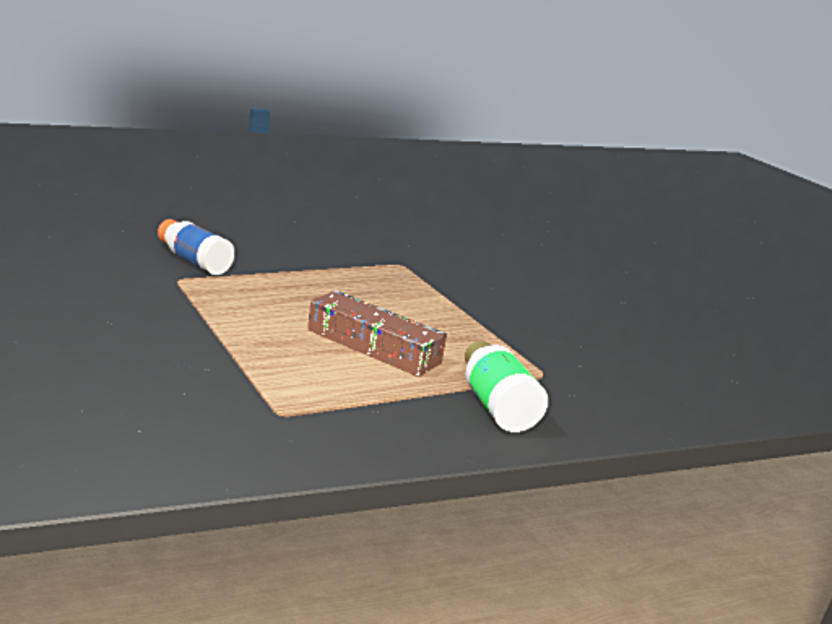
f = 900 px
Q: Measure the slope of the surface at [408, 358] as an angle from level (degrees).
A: 90 deg
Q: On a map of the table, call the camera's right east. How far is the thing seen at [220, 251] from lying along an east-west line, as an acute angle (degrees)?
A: 40 deg
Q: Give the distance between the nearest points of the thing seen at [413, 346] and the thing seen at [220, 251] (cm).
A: 17.0 centimeters
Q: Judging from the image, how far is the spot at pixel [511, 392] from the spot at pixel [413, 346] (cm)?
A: 12.7 centimeters
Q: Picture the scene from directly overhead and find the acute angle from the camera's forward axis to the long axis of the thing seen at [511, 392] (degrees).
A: 22 deg
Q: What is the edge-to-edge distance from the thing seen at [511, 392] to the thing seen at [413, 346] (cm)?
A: 2.8 centimeters
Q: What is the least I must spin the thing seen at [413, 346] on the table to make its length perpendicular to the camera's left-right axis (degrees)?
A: 61 deg
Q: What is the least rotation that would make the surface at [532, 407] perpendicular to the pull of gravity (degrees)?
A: 90 deg
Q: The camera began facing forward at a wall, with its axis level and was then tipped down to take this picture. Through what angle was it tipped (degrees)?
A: 23 deg
